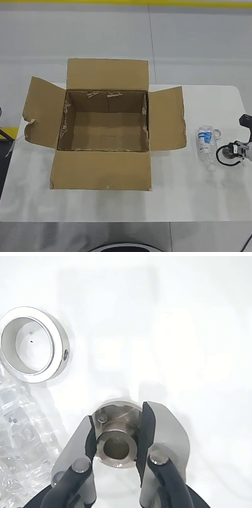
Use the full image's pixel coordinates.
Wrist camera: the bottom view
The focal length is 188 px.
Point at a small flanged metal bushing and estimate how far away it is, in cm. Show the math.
Pixel: (117, 446)
Edge pixels: (111, 466), (118, 401)
Size in the image = sqrt((118 - 111)^2 + (466 - 401)^2) = 65 px
Real size ≈ 4.4 cm
Depth = focal length * real size / size in the image = 188 * 4.4 / 65 = 12.7 cm
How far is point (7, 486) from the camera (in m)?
0.137
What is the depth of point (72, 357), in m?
0.138
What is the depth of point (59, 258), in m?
0.118
